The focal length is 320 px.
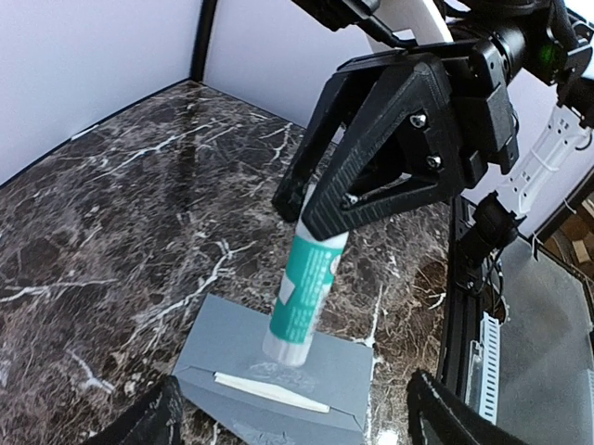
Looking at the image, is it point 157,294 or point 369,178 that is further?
point 157,294

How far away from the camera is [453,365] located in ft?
1.27

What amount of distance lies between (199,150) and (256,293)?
29.4 cm

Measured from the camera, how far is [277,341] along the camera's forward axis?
0.15m

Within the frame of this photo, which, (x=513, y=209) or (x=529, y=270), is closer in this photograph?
(x=513, y=209)

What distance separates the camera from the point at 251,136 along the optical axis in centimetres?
62.0

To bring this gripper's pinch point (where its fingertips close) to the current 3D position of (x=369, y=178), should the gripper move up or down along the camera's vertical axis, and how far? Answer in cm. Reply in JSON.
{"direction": "up", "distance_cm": 7.7}

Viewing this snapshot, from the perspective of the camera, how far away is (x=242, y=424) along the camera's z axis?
278 millimetres

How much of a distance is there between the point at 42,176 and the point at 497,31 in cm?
58.4

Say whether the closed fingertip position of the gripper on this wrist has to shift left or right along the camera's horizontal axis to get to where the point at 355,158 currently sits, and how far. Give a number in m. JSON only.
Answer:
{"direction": "right", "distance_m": 0.023}

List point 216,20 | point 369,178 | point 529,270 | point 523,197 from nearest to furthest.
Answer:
point 369,178 → point 523,197 → point 529,270 → point 216,20

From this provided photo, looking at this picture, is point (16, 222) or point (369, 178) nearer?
point (369, 178)

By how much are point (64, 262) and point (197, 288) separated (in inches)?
7.04

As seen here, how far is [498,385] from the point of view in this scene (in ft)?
1.23

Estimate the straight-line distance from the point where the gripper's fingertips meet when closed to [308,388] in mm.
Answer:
263

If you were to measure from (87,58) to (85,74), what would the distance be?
0.03m

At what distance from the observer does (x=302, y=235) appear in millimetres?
133

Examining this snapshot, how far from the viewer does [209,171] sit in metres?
0.52

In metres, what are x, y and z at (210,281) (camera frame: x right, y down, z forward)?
(-0.098, 0.071, 0.383)

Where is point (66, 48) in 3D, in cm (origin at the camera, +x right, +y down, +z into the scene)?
(-37.3, -29.4, 38.6)

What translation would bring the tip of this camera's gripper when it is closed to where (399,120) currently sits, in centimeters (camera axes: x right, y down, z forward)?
(4.0, -9.4, 2.2)

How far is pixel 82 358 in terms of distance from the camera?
0.882 feet

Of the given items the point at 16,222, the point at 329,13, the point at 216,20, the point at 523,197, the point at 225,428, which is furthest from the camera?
the point at 216,20

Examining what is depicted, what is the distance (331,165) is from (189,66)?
79.8cm

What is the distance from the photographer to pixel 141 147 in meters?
0.51

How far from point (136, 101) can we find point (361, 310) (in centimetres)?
63.5

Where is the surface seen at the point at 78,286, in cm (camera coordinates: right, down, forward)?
(-25.2, 7.4, 32.0)
